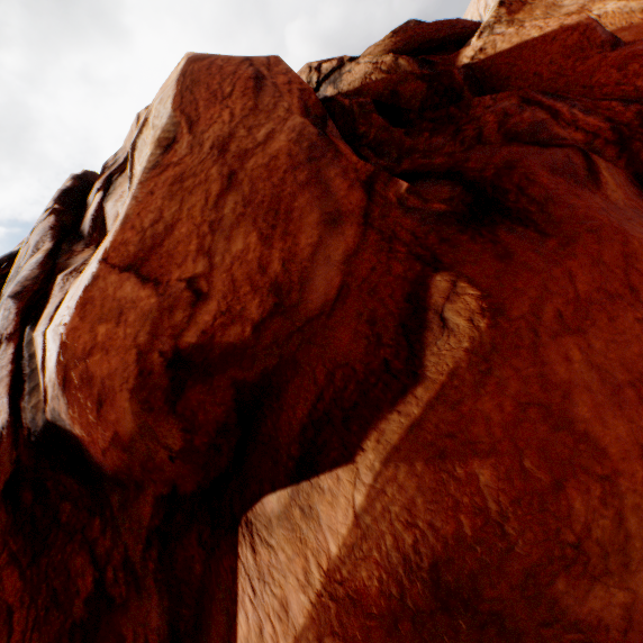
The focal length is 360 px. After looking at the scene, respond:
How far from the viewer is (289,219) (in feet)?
9.87

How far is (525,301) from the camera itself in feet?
6.60

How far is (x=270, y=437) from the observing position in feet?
9.16

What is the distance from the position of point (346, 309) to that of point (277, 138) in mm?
1951

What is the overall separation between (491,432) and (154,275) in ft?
8.98

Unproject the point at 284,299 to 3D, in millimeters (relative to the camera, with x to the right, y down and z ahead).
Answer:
(-306, -188, 2930)

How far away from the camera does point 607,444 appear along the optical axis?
184 cm

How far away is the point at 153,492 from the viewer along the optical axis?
3164mm

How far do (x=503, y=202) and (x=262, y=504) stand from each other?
9.10 ft

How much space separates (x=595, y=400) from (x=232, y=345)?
235 cm

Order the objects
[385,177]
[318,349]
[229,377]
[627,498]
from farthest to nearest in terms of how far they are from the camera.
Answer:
[385,177] → [229,377] → [318,349] → [627,498]

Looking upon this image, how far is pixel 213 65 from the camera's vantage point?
3944 millimetres

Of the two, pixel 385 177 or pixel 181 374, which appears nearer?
pixel 181 374

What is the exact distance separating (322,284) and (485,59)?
599 cm

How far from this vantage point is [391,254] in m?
2.54

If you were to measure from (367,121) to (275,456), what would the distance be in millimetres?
5131

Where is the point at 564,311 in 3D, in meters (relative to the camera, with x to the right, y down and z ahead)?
(1.32, -0.06, 2.01)

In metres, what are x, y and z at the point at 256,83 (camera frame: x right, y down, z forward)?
(-0.71, -2.59, 3.78)

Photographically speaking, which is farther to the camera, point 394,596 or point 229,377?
point 229,377

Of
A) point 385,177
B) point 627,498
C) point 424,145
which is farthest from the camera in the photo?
point 424,145

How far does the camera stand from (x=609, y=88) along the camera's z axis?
446 cm

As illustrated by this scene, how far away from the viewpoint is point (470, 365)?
2.03m

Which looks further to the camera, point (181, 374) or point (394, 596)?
point (181, 374)
